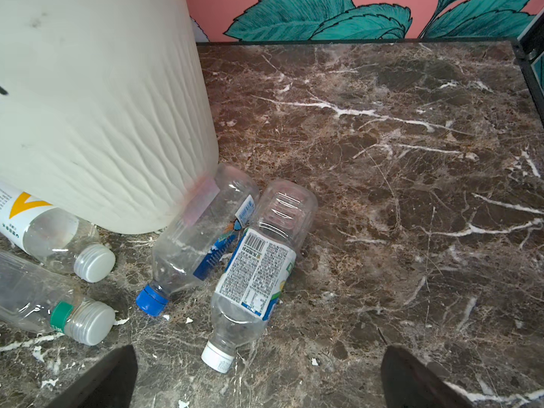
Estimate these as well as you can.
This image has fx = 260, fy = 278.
Q1. If I crop the image to keep only what lies right of the gripper, will the white-labelled bottle seen at (48, 232) still be in the crop?
A1. no

Q2. If a sheet were pulled sideways across the picture so it covered the blue-capped bottle seen at (200, 235) before the white-labelled bottle seen at (48, 232), which side would it come from, left or right?
A2. right

